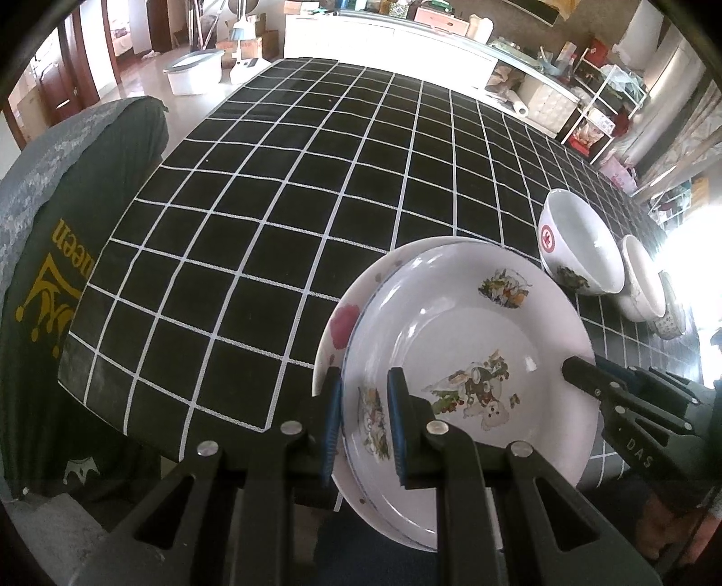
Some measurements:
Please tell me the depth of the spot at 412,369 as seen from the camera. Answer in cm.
14.3 cm
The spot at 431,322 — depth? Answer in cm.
15.1 cm
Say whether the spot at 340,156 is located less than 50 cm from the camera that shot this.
yes
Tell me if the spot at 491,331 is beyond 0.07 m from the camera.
yes
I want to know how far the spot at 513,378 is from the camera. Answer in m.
0.150 m
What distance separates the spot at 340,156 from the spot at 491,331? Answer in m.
0.204 m
